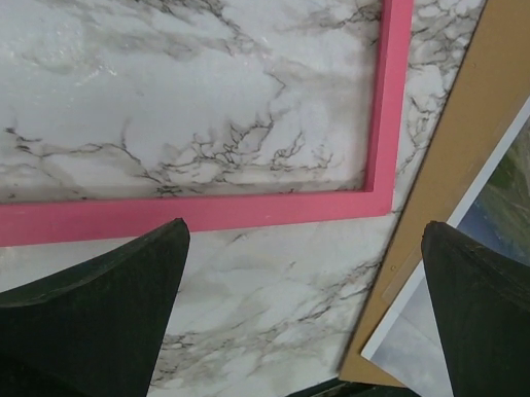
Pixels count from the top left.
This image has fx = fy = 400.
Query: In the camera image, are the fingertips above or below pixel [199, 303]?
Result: The fingertips appear above pixel [199, 303] in the camera image.
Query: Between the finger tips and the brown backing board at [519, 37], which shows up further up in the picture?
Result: In the picture, the brown backing board at [519, 37] appears further up.
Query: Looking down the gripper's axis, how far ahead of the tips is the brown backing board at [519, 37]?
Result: It's 0.277 metres.
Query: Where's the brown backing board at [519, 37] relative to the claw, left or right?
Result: Should be right.
